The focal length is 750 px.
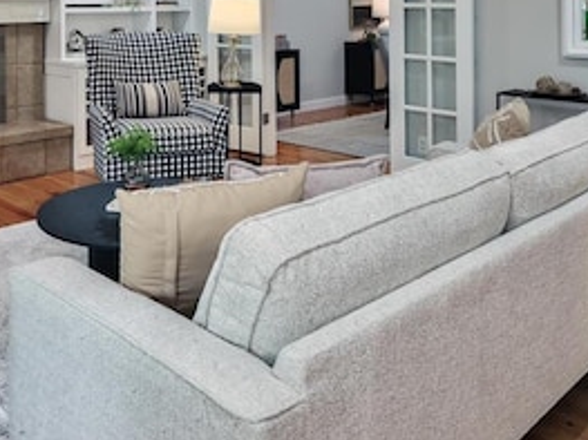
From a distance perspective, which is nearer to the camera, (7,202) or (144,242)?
(144,242)

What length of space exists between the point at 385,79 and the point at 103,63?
207 inches

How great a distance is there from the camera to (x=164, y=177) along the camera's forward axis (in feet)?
15.2

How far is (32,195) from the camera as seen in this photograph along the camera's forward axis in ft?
16.9

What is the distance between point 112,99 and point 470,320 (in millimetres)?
3774

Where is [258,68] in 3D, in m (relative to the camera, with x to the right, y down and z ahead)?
(-0.33, -1.35, 6.57)

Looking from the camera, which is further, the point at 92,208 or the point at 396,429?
the point at 92,208

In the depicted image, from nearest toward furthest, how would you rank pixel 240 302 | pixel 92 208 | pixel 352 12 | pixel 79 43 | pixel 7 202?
1. pixel 240 302
2. pixel 92 208
3. pixel 7 202
4. pixel 79 43
5. pixel 352 12

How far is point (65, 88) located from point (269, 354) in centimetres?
490

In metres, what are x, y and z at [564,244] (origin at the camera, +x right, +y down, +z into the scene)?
(0.75, 0.06, 2.24)

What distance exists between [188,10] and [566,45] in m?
3.56

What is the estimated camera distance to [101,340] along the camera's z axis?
154cm

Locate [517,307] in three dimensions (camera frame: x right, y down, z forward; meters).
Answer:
(0.56, 0.22, 2.03)

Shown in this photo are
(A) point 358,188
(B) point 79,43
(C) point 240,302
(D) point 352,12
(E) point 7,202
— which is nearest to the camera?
(C) point 240,302

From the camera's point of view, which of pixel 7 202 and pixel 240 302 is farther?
pixel 7 202

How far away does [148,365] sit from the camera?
4.67 ft

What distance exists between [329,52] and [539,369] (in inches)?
299

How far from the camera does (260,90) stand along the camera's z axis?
626 cm

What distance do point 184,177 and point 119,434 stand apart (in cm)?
330

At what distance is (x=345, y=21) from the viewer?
31.1ft

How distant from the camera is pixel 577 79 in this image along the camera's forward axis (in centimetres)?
461

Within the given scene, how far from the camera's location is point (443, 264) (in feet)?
6.01

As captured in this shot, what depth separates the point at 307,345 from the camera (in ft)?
4.55
